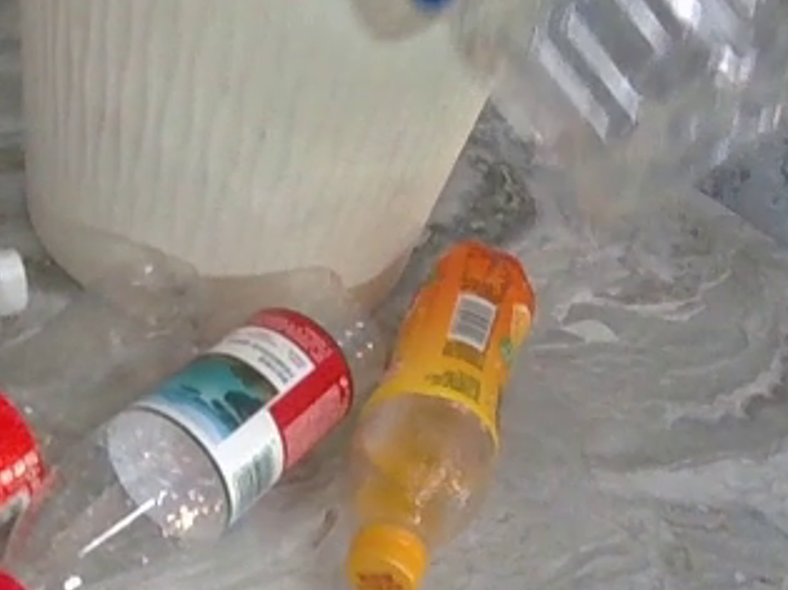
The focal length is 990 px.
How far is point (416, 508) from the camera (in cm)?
41.2
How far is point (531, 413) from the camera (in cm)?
51.9
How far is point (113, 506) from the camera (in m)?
0.364
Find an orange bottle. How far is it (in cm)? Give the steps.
Location: (436, 398)
Endpoints: (368, 397), (496, 448)
Apparent span = sqrt((496 - 368)**2 + (448 - 397)**2) = 138 px
Physical span ~ 6.0 cm
Depth = focal length * physical span / apparent span = 990 * 6.0 / 138 = 43.0 cm
